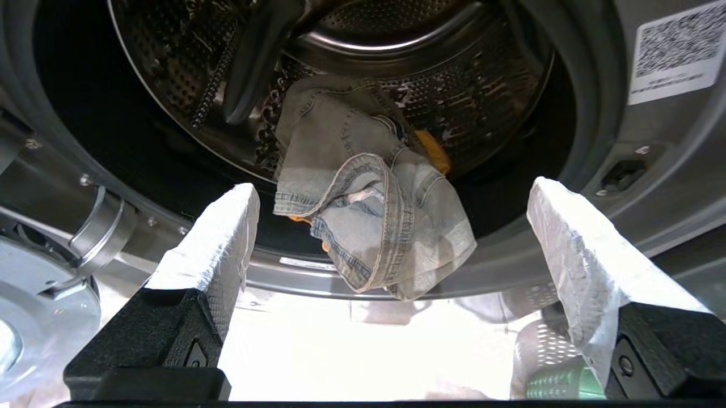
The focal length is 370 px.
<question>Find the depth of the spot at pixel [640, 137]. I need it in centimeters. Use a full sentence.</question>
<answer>The spot at pixel [640, 137] sits 23.0 cm from the camera.</answer>
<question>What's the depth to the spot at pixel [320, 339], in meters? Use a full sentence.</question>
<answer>From the lens, the spot at pixel [320, 339] is about 0.804 m away.</answer>
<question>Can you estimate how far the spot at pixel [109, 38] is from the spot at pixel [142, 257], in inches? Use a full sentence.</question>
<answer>The estimated distance from the spot at pixel [109, 38] to the spot at pixel [142, 257] is 10.2 in.</answer>
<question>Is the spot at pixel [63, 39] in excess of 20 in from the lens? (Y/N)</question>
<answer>N</answer>
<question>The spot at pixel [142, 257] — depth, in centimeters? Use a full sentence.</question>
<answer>The camera sees the spot at pixel [142, 257] at a depth of 45.4 cm.</answer>
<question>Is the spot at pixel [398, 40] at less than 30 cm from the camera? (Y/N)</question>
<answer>N</answer>
